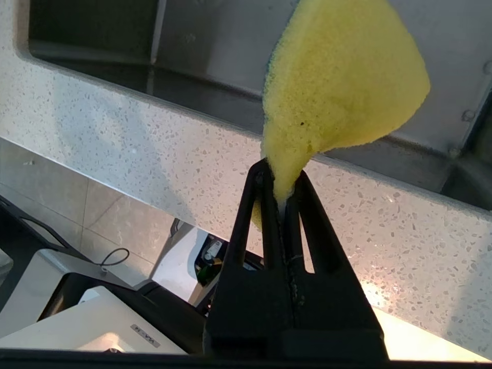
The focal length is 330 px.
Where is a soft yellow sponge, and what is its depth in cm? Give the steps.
Location: (347, 86)
Edge pixels: (286, 28), (361, 144)
Span in the image = sqrt((361 - 286)^2 + (144 - 28)^2) = 138 px
Real span: about 4.5 cm
Depth = focal length * real span / span in the image = 330 * 4.5 / 138 = 10.8 cm
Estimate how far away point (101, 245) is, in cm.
167.4
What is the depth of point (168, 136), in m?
0.305
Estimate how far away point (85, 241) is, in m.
1.716
